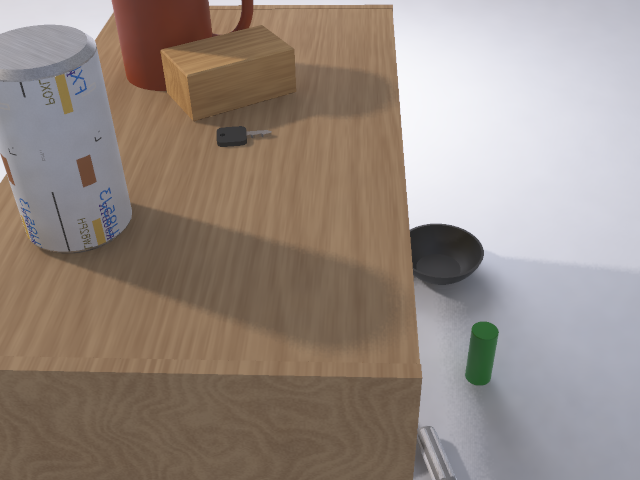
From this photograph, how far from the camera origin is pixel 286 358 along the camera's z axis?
15.58 inches

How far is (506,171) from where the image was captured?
1085mm

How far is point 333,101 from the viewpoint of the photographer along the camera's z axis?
61.3cm

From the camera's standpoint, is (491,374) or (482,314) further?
(482,314)

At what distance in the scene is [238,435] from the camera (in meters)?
0.418

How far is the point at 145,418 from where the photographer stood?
1.353ft

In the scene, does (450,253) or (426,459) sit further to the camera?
(450,253)

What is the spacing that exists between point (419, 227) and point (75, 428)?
23.07 inches

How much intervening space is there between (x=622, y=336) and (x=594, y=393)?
0.094 meters

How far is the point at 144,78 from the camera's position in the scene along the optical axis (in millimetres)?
630

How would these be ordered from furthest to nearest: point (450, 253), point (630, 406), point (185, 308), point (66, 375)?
point (450, 253)
point (630, 406)
point (185, 308)
point (66, 375)

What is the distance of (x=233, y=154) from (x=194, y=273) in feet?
0.433

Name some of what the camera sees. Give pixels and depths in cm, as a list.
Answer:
- bowl (444, 253): 93.7 cm
- key (238, 136): 56.6 cm

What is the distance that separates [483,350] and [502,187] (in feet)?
1.212

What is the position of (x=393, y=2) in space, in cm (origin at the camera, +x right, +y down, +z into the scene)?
(15.3, -49.5, 159.2)

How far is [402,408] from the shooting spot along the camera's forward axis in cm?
39.8

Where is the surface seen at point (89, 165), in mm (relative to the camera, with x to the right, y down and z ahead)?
(-131, -42, 435)

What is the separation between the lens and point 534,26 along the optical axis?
4.855ft
